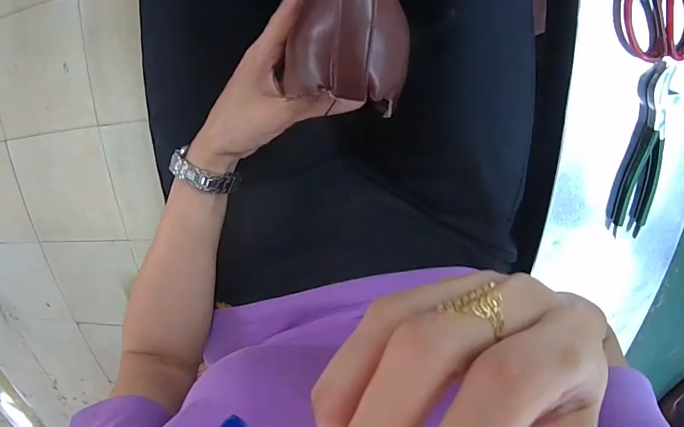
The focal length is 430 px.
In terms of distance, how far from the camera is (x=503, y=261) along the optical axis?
40.1cm

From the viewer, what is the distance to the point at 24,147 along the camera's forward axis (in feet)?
3.504

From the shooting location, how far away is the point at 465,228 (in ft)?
1.181

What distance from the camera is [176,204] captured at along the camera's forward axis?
31.3 cm

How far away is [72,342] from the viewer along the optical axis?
4.975 ft

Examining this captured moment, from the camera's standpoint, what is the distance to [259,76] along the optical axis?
10.80 inches

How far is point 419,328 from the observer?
0.098 metres

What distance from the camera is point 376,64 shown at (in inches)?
7.82

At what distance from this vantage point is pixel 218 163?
30.3 centimetres
